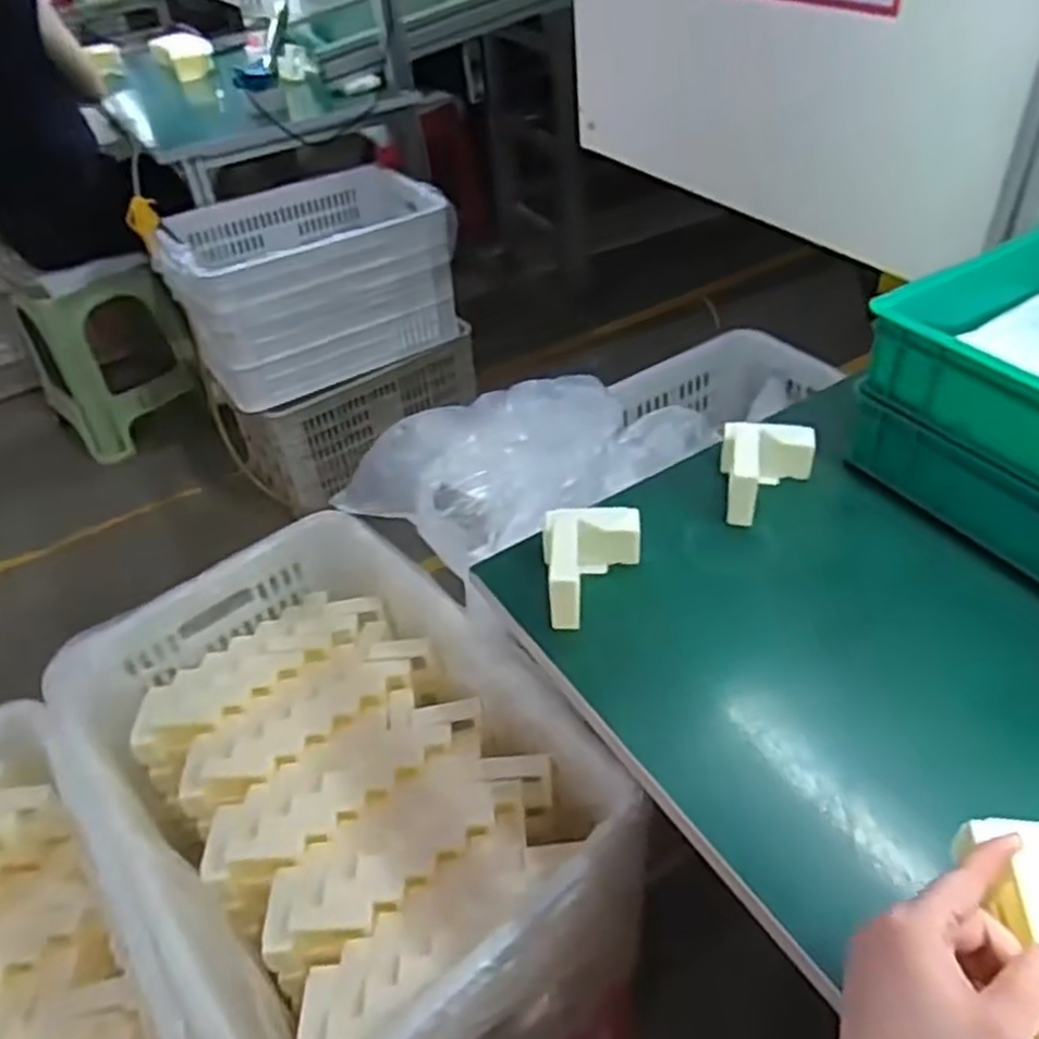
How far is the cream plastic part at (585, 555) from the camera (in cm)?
63.6
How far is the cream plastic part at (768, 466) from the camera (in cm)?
70.0
